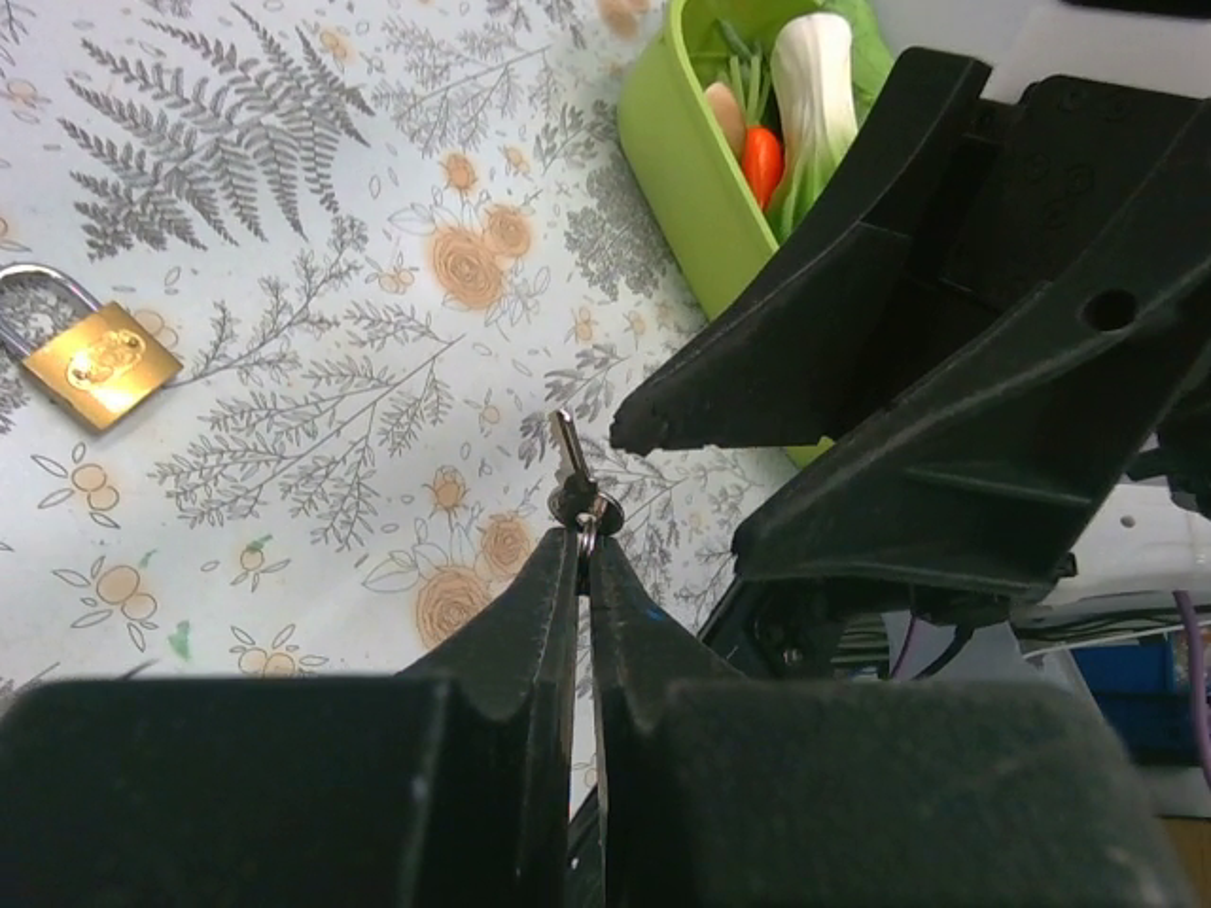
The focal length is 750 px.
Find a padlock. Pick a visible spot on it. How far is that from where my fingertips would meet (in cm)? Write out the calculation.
Where the fingertips would meet: pixel (583, 550), depth ≈ 14.9 cm
Padlock: pixel (103, 364), depth ≈ 24.3 cm
Ahead = object depth - fingertip depth = 24.3 - 14.9 = 9.4 cm
Right of the fingertips ≈ -16.0 cm
Down from the fingertips ≈ -5.0 cm
Straight-line distance = sqrt(ahead^2 + right^2 + down^2) = sqrt(9.4^2 + (-16.0)^2 + (-5.0)^2) = 19.2 cm
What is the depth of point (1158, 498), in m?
0.381
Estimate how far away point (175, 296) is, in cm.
27.5
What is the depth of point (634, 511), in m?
0.409
